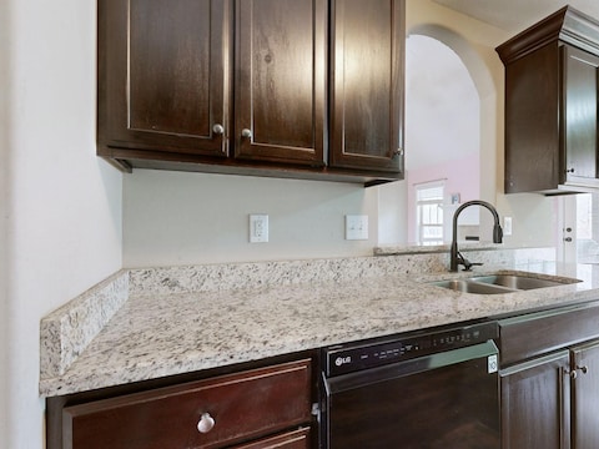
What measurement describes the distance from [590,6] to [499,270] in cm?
165

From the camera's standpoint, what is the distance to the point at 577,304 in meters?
1.28

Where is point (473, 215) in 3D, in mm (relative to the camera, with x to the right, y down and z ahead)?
(1607, -85, 2950)

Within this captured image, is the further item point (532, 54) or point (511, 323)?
point (532, 54)

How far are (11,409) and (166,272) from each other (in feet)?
2.45

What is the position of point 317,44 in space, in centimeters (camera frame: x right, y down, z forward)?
(7, -67, 122)

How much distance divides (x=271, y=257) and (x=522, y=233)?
5.80 feet

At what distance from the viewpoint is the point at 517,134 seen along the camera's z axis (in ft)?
6.54

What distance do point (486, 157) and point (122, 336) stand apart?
7.25 ft

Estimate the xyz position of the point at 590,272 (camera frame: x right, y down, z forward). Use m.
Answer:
(1.60, 0.26, 1.72)

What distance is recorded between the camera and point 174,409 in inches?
28.2

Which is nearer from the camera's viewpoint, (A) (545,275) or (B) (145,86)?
(B) (145,86)

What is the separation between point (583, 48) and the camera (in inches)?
71.2

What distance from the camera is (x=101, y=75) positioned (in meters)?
0.98

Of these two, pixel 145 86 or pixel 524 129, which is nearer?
pixel 145 86

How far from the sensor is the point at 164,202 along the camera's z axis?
1.34m

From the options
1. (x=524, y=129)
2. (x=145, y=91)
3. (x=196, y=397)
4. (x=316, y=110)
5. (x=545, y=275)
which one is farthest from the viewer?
(x=524, y=129)

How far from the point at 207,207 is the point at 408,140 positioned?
4.96m

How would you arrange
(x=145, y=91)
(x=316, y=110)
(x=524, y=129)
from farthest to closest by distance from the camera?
(x=524, y=129)
(x=316, y=110)
(x=145, y=91)

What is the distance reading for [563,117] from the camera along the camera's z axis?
5.82 feet

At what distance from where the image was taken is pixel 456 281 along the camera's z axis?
1650 millimetres

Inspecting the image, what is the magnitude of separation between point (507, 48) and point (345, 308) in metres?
2.01

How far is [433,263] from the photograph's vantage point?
69.8 inches
